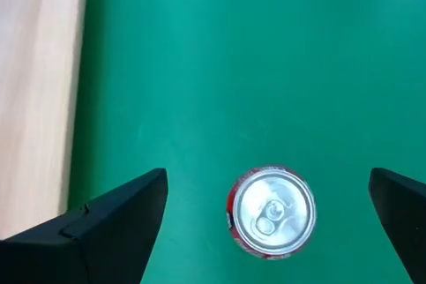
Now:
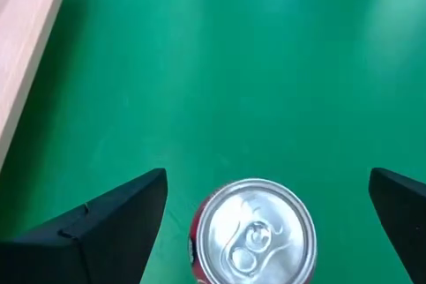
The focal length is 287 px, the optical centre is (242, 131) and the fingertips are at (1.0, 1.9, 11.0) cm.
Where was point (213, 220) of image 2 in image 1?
[244, 199]
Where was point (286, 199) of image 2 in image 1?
[295, 184]
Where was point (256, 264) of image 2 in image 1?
[274, 228]
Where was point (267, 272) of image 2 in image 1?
[282, 233]
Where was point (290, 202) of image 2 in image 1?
[298, 185]
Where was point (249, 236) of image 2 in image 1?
[268, 210]
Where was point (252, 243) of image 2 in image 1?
[271, 215]
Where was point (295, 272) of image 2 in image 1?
[301, 232]
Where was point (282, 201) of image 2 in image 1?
[292, 185]
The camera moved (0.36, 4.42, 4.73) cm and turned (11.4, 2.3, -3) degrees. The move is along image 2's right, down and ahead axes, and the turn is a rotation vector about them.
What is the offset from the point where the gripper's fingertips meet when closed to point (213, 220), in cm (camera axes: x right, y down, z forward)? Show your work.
Same point in image 1: (244, 199)
Lens distortion: small
Without the rotation = (244, 199) rotated by (-11.4, -2.3, 3) degrees = (227, 263)
Shift in y = 263 - 220 = 43 px
Pixels from centre = 263 - 131 = 132 px
Depth = (focal length · move down - pixels from centre · move ahead) / shift = (287 · 4.42 - 132 · 4.73) / 43 = (1268.54 - 624.36) / 43 = 644.18 / 43 = 15.0 cm
Right of the camera = (x - centre x) · depth / focal length = (213 - 242) · 15.0 / 287 = -1.5 cm
Down from the camera = (y - centre y) · depth / focal length = (220 - 131) · 15.0 / 287 = 4.7 cm
Offset = (right, down, depth) - fingertips = (-1.5, 4.7, 15.0) - (1.0, 1.9, 11.0) = (-2.5, 2.8, 4.0) cm
Would closing now pinch that exact spot? no
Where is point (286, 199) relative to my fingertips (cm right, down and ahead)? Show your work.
Same point in image 1: (295, 184)
Lens distortion: small
Without the rotation = (295, 184) rotated by (-11.4, -2.3, 3) degrees = (281, 248)
Shift in y = 248 - 199 = 49 px
Pixels from centre = 248 - 131 = 117 px
Depth = (focal length · move down - pixels from centre · move ahead) / shift = (287 · 4.42 - 117 · 4.73) / 49 = (1268.54 - 553.41) / 49 = 715.13 / 49 = 14.6 cm
Right of the camera = (x - centre x) · depth / focal length = (286 - 242) · 14.6 / 287 = 2.2 cm
Down from the camera = (y - centre y) · depth / focal length = (199 - 131) · 14.6 / 287 = 3.5 cm
Offset = (right, down, depth) - fingertips = (2.2, 3.5, 14.6) - (1.0, 1.9, 11.0) = (1.2, 1.6, 3.6) cm
Would closing now pinch that exact spot? no
